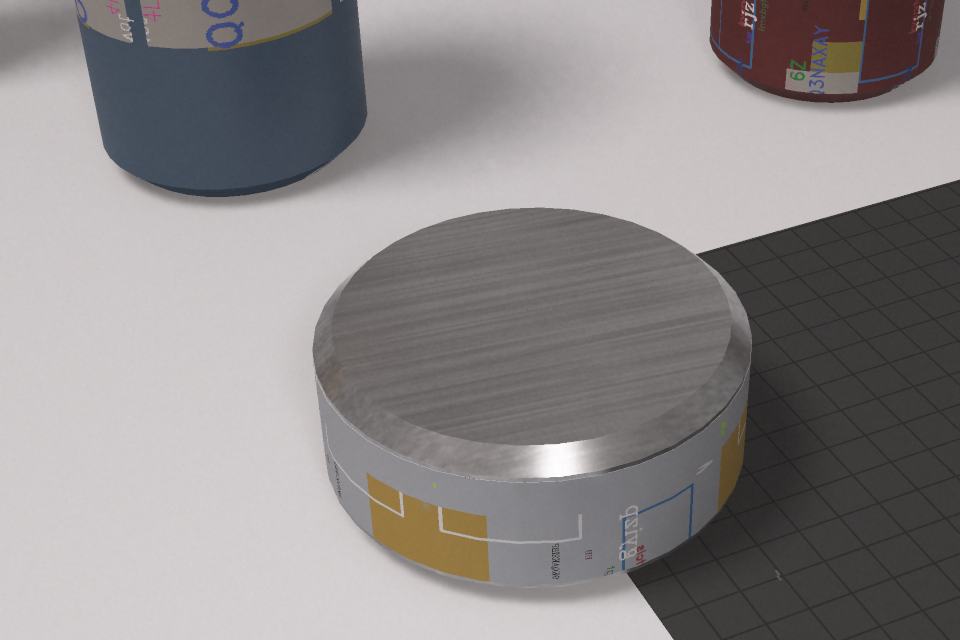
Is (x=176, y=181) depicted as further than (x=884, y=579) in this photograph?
Yes

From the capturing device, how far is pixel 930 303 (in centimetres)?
37.1

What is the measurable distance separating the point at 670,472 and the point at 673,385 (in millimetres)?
16

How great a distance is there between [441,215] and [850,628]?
6.37 inches

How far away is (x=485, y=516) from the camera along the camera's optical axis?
0.947 ft

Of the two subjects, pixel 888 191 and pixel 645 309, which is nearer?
pixel 645 309

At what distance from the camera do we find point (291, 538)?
12.49 inches

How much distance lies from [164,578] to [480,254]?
89 millimetres

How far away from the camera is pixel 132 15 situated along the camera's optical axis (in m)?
0.387

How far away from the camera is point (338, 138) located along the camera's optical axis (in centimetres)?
42.2

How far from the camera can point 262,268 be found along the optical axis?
393 millimetres

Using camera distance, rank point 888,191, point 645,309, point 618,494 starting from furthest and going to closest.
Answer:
point 888,191 > point 645,309 > point 618,494

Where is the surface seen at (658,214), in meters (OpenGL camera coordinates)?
(0.045, 0.026, -0.406)

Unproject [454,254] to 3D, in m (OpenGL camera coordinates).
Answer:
(-0.005, 0.013, -0.331)

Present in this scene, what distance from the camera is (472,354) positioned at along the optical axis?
0.998 ft

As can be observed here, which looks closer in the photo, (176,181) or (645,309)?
(645,309)

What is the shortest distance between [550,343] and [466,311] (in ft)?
0.064

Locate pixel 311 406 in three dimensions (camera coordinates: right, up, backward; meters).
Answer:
(-0.036, -0.019, -0.350)

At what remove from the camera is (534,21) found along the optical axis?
495 millimetres

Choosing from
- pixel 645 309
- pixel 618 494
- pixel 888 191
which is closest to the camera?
pixel 618 494

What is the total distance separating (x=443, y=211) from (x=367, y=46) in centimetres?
9.6

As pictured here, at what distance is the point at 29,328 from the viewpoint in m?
0.377

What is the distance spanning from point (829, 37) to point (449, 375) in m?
0.184
